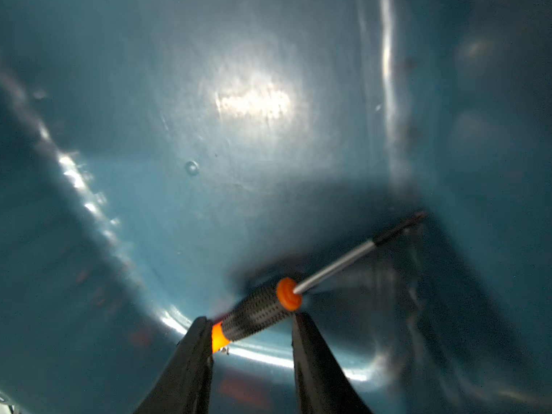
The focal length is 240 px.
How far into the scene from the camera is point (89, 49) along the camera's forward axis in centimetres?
7.4

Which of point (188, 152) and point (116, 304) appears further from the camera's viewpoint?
point (116, 304)

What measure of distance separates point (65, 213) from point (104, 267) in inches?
1.26

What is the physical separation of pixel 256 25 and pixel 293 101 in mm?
20

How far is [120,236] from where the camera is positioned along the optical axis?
4.77 inches

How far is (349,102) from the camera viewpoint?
6.7cm

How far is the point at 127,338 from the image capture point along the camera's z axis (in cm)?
12.6

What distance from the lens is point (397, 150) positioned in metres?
0.073

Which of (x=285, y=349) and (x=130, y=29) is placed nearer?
(x=130, y=29)

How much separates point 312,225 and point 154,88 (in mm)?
72

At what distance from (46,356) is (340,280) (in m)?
0.130

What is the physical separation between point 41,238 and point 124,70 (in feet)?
0.270

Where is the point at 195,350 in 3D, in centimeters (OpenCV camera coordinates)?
(-2.7, 4.4, 8.0)

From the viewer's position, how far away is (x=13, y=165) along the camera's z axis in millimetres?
89

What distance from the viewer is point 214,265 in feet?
0.380

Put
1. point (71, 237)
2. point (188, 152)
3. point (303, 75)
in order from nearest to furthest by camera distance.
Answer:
point (303, 75), point (188, 152), point (71, 237)

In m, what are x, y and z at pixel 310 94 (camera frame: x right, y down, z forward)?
(0.009, -0.029, 0.068)

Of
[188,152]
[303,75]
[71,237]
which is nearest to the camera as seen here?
[303,75]

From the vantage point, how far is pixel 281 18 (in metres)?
0.060

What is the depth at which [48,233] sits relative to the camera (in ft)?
0.334

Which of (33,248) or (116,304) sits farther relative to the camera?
(116,304)

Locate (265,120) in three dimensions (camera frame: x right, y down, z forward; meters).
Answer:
(-0.003, -0.025, 0.074)

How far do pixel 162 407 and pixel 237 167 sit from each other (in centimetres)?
6.7
